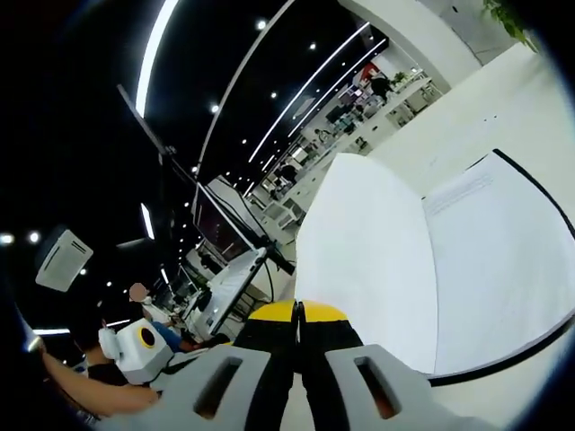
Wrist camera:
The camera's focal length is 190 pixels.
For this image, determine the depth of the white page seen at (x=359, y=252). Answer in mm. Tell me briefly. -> Roughly 149 mm.
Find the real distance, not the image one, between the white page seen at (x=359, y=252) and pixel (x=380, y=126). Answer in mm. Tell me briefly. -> They're about 2256 mm apart.
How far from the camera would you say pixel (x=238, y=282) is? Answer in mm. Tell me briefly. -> Its depth is about 453 mm.
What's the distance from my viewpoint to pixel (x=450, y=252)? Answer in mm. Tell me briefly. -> 173 mm or so.
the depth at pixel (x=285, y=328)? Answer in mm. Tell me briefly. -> I'd estimate 78 mm.
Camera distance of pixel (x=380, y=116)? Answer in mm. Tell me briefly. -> The camera is 1956 mm from pixel (x=380, y=116).
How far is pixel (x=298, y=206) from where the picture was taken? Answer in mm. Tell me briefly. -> Close to 3159 mm.
